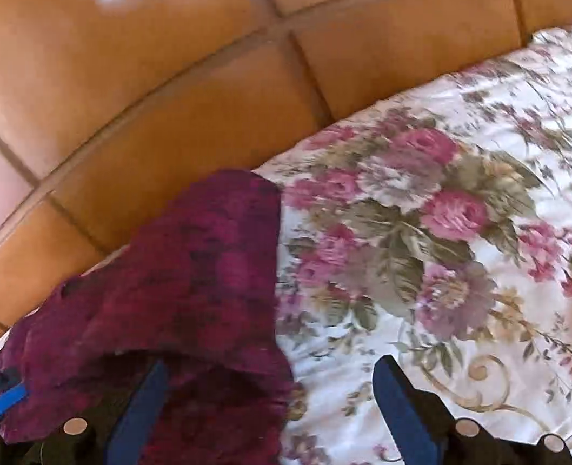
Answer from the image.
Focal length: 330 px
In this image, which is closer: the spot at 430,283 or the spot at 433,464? spot at 433,464
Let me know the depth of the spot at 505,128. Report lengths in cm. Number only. 24.3
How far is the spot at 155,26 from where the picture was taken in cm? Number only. 26.4
